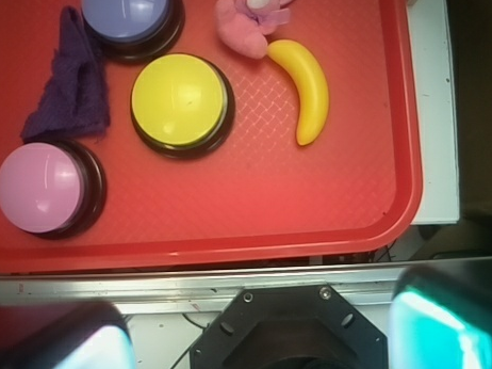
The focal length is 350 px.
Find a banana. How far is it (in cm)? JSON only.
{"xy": [288, 53], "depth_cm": 30.2}
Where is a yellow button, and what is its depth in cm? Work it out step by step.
Location: (179, 98)
Endpoints: (179, 54), (179, 145)
Apparent size = 145 − 54 = 91 px
Physical size ≈ 7.4 cm
Depth = focal length × physical size / apparent size = 350 × 7.4 / 91 = 28.5 cm
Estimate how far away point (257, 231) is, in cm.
31.3
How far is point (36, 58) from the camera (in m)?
0.317
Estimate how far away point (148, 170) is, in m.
0.312
